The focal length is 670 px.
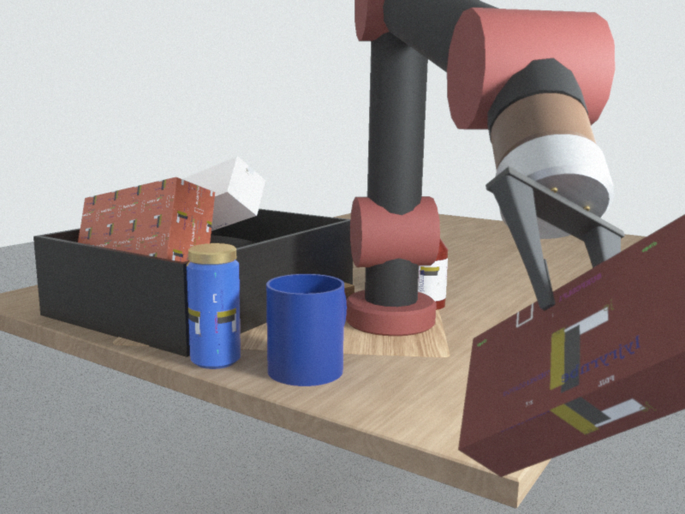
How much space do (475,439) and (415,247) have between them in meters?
0.502

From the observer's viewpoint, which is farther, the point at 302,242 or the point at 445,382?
the point at 302,242

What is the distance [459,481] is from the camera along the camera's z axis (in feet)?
1.975

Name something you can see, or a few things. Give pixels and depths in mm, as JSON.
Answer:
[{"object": "jar", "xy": [213, 305], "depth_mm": 774}, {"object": "mug", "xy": [305, 329], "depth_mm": 737}]

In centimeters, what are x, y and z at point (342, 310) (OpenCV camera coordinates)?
(0.0, 6.2, 76.7)

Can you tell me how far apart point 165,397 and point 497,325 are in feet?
7.624

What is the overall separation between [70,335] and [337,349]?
391mm

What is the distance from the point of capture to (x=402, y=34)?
0.775m

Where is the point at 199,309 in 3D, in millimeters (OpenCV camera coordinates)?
(-166, 61, 777)

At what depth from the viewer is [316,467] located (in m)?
2.118

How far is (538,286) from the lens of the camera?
412mm

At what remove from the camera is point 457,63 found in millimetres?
579

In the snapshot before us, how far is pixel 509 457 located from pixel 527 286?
2.615 feet

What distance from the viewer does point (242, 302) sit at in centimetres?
91.3

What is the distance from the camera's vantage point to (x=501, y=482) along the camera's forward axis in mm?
579

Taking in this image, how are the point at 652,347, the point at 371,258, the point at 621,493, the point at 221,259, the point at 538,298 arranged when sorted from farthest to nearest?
the point at 621,493 > the point at 371,258 > the point at 221,259 > the point at 538,298 > the point at 652,347

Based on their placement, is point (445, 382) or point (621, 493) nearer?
point (445, 382)

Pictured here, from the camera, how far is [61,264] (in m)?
0.938
